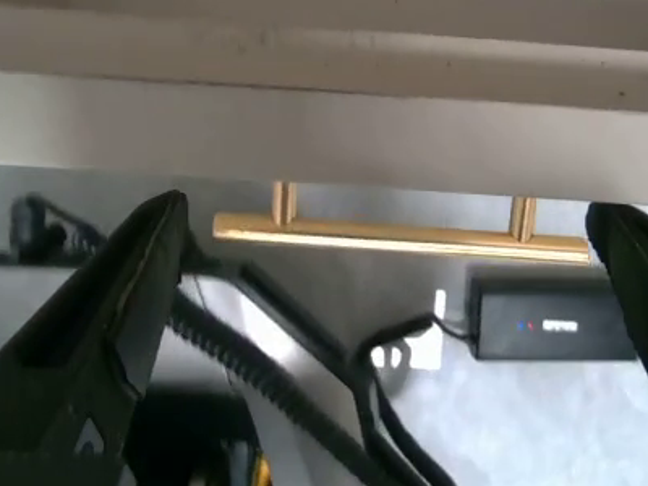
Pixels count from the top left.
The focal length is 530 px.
The depth of the point at <567, 282> is 70 centimeters.
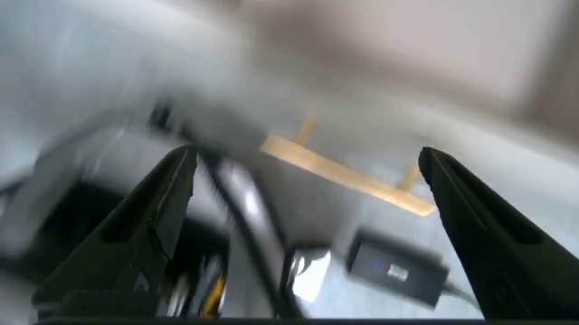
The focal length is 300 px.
The depth of the point at <124, 107> is 73 centimeters.
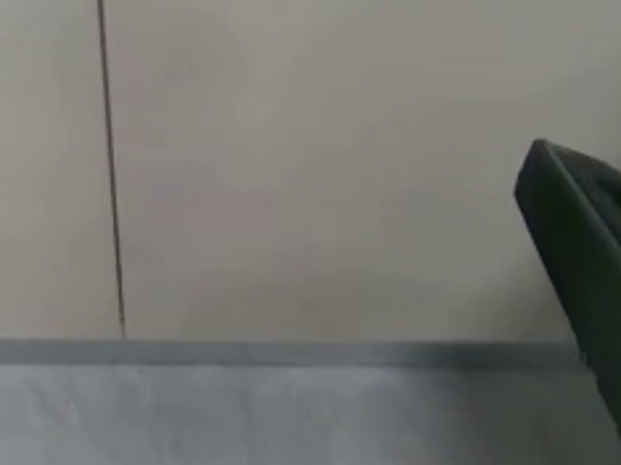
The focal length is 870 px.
The depth of the cupboard doors at <358, 43> is 61 centimeters.
